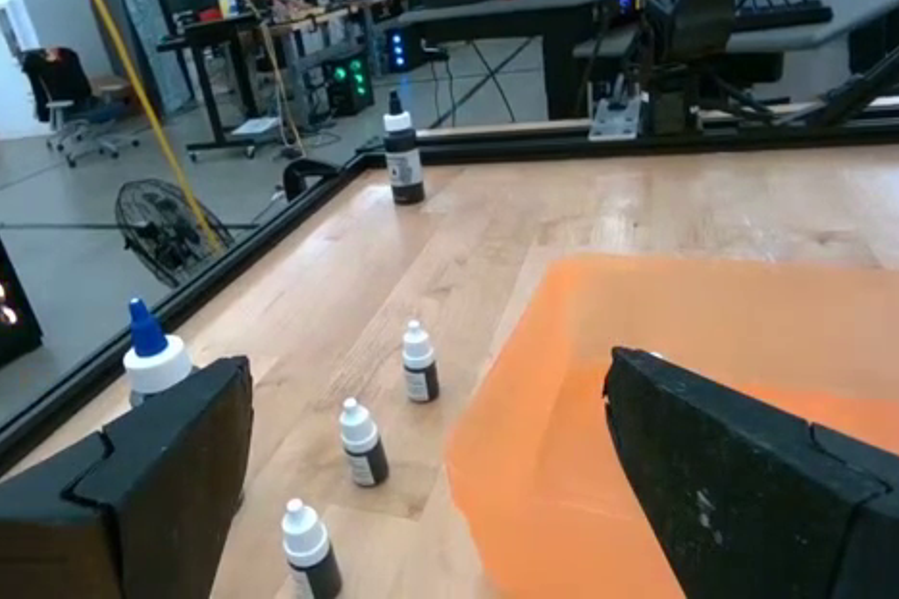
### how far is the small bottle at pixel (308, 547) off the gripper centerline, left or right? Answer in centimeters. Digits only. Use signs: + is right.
-3.4

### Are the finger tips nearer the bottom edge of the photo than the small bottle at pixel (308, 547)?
no

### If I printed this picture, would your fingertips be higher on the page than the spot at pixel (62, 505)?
yes

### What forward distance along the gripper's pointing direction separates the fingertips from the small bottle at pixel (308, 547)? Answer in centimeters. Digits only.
9.7

